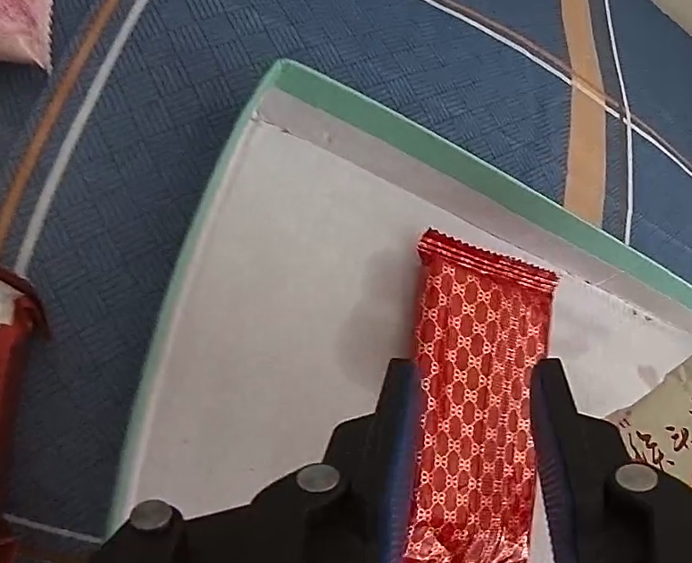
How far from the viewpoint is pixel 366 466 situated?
0.081 m

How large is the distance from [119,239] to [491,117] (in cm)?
15.4

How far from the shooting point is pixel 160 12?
0.161m

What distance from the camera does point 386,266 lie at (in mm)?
180

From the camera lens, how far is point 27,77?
139mm

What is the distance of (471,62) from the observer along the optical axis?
0.218 metres

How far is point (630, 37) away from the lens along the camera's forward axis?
0.300 m

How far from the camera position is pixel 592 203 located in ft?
0.768

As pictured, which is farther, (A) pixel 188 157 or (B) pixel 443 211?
(B) pixel 443 211

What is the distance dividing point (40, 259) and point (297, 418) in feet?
0.281

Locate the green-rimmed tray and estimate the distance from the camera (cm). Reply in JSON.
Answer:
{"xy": [384, 131], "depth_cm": 16.6}

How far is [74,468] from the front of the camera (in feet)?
0.419

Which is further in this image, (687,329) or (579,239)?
(687,329)

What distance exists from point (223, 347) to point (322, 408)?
1.35 inches

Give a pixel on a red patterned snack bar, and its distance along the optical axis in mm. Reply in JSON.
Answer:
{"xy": [478, 408], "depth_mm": 169}

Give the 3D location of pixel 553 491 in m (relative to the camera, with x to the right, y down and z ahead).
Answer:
(0.034, 0.037, 0.085)

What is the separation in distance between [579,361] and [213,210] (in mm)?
154

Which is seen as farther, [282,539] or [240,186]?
[240,186]

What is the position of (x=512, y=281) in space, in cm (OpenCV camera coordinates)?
(5.8, 0.1, 18.6)
